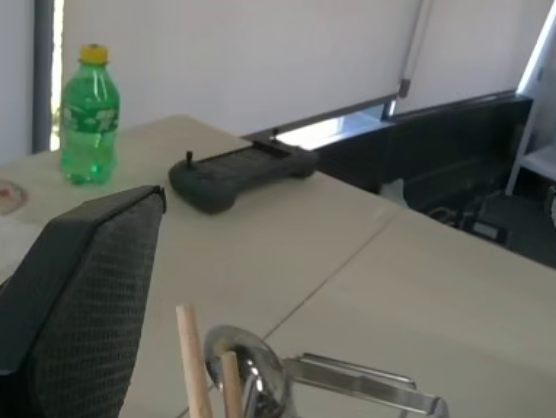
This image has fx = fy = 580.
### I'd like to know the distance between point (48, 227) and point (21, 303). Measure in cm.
Approximately 1.4 centimetres

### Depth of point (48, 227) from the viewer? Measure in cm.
Approximately 7.7 centimetres

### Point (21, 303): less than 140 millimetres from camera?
Yep

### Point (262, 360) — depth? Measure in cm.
Approximately 25.1 centimetres

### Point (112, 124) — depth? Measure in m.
Approximately 0.640 metres

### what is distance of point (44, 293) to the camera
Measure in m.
Approximately 0.066 metres

